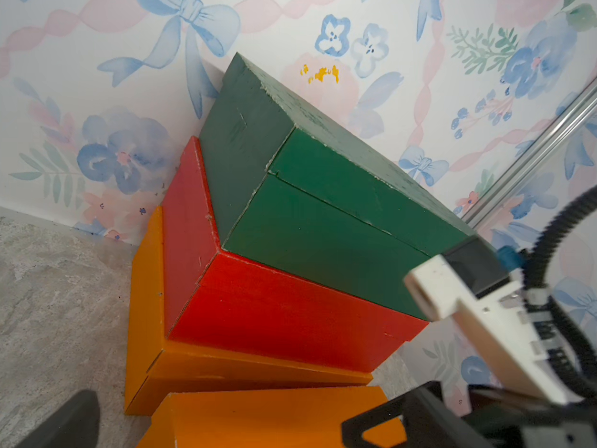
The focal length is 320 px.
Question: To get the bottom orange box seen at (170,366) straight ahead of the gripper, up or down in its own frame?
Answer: Down.

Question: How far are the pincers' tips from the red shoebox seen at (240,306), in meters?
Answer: 0.225m.

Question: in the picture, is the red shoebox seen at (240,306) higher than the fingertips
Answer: Yes.

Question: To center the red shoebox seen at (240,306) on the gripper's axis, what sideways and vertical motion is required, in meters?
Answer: Left 0.015m, down 0.127m.

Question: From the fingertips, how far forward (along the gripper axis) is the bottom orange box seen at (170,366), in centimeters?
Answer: 17.0cm.

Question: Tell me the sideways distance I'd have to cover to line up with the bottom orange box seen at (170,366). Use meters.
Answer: Left 0.087m.

